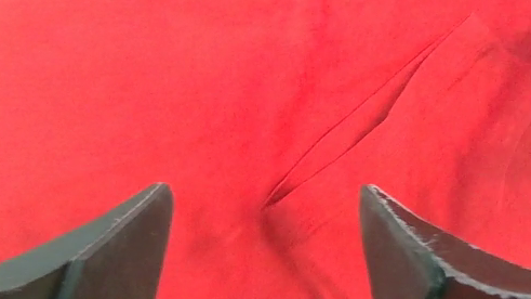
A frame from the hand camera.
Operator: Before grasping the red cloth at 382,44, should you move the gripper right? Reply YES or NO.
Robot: YES.
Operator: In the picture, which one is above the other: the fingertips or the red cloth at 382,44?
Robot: The red cloth at 382,44.
